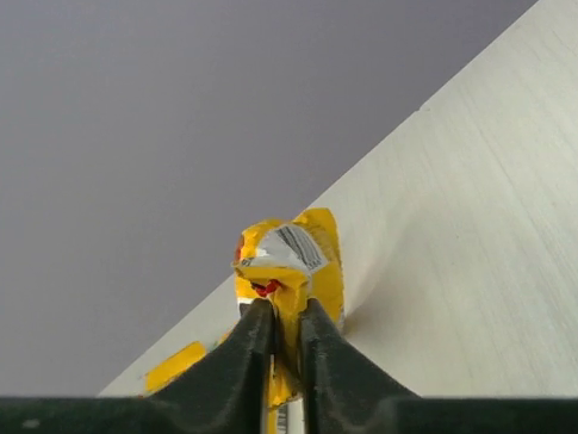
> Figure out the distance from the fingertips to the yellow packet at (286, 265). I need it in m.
0.014 m
